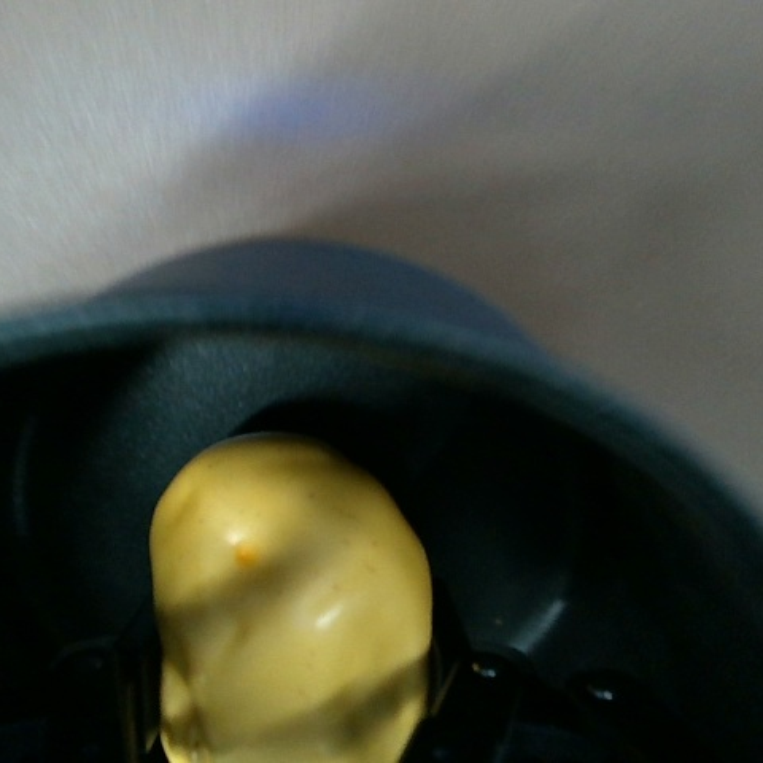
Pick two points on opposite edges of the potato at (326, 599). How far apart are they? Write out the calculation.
Real size ≈ 5.2 cm
Opposite edges: (154, 599), (431, 599)
Apparent size = 431 - 154 = 277 px
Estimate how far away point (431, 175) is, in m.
0.132
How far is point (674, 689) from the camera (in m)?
0.140
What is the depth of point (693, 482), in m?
0.138
